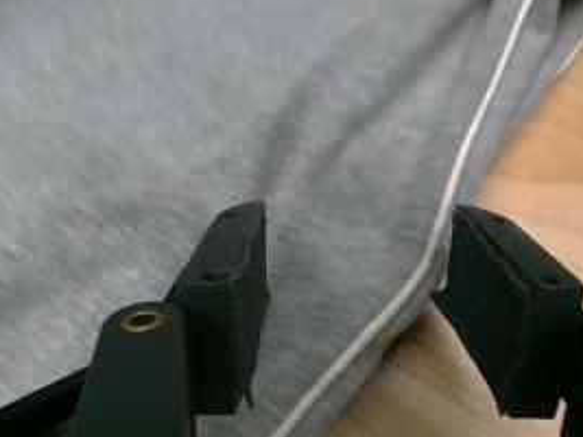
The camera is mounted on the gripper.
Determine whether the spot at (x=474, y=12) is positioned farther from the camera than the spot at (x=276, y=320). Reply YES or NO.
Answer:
YES.
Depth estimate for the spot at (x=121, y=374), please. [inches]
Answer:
2.3 in.
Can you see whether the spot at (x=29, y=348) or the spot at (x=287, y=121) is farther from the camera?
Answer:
The spot at (x=287, y=121).
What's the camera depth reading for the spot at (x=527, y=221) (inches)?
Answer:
4.9 in.
